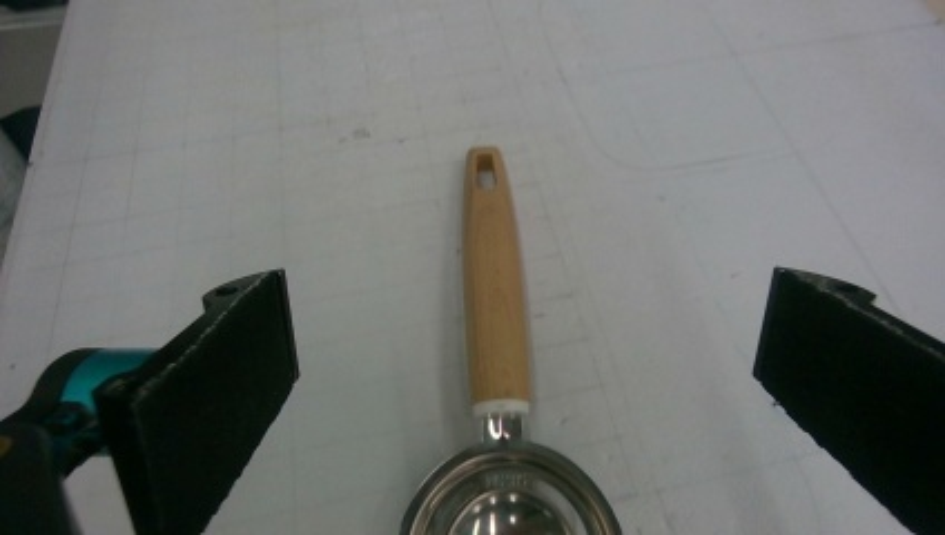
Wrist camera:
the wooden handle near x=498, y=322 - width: 0.9 inches
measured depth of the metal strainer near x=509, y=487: 6.4 inches
